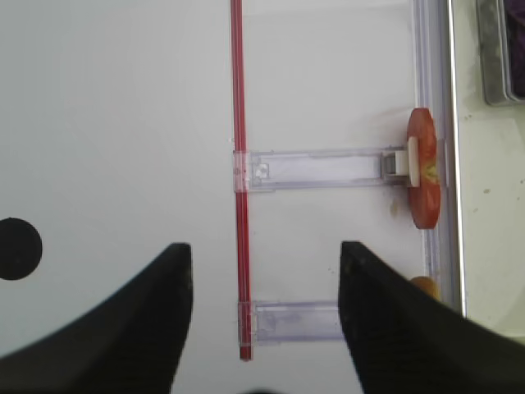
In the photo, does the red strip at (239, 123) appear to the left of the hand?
Yes.
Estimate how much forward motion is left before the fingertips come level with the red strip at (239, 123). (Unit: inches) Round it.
10 in.
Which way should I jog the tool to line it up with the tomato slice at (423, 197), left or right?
Right.
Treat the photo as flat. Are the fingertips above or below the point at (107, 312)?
Above.
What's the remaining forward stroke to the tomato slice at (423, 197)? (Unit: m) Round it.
0.17 m.
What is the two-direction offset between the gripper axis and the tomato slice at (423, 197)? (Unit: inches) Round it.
Right by 5 in / down by 2 in.
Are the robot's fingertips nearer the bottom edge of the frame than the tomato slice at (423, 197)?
Yes.
